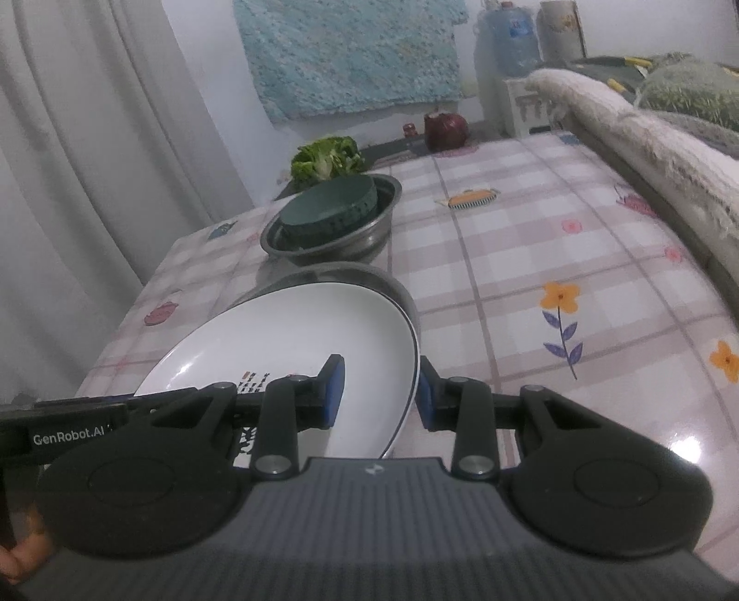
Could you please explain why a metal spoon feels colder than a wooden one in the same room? Metal conducts heat away from your hand faster than wood does, so it feels colder.
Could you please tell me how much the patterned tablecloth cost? I'm afraid I can't tell what the tablecloth cost from a photo.
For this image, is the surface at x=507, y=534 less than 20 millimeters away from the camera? no
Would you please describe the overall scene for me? A black gripper is at a table covered with a checked, flower-printed cloth, with a white round dish between its jaws. Behind the dish are metal bowls, a dark green item and some leafy greens. A grey curtain hangs on the left, and a light blue cloth hangs on the wall.
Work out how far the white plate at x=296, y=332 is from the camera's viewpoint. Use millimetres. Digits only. 205
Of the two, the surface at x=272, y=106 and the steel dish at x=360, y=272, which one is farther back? surface at x=272, y=106
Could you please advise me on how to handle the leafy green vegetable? Please hold it gently near its base so the leaves aren't crushed or torn.
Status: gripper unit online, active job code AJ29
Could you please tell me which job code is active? The active job code is AJ29.
